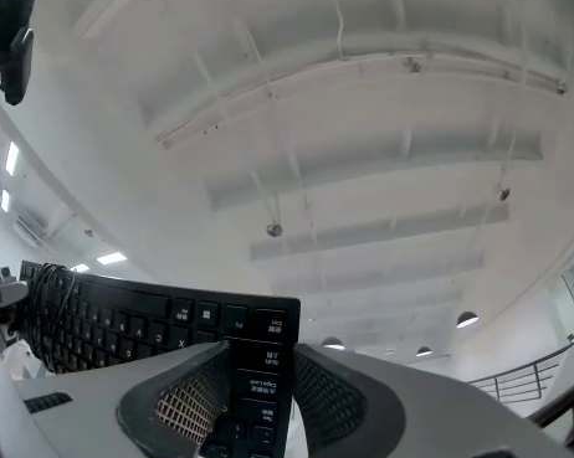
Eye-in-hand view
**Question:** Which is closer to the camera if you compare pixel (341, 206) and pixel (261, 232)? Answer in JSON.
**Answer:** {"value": "pixel (341, 206)"}

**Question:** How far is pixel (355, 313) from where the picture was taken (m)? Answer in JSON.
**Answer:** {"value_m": 4.46}

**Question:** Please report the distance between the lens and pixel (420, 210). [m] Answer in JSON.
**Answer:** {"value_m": 2.69}

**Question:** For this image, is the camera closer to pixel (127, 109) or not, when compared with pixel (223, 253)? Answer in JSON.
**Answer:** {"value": true}

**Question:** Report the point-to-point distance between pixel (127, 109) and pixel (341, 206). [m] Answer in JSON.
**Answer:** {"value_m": 2.91}

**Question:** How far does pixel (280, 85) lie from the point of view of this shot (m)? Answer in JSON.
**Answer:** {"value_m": 1.62}

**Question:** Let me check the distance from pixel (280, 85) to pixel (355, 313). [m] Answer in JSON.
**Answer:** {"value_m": 4.91}

